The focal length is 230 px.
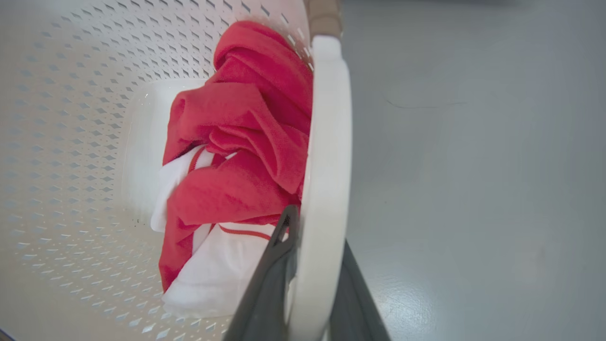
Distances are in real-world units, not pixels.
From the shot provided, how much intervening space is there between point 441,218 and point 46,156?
359 millimetres

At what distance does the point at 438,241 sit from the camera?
0.22m

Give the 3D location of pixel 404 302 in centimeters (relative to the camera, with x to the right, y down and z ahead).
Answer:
(9.7, 12.5, 21.9)

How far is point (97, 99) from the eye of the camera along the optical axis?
0.686 ft

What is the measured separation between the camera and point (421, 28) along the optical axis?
21.7cm

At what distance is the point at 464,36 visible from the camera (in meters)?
0.21

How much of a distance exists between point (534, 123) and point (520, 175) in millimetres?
50

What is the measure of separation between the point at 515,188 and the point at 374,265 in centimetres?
14.6

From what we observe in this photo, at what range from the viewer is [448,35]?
0.701ft

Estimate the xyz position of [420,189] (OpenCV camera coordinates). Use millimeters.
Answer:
(113, 17, 222)

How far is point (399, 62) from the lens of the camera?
0.744 feet

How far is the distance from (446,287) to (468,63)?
0.693 ft

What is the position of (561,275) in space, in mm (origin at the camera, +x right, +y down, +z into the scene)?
(223, 89, 187)

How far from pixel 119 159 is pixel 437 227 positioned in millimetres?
324

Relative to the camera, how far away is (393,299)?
0.22 m

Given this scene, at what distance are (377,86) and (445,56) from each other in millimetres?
68

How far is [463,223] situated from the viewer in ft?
0.69

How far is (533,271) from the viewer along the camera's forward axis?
19.4 cm
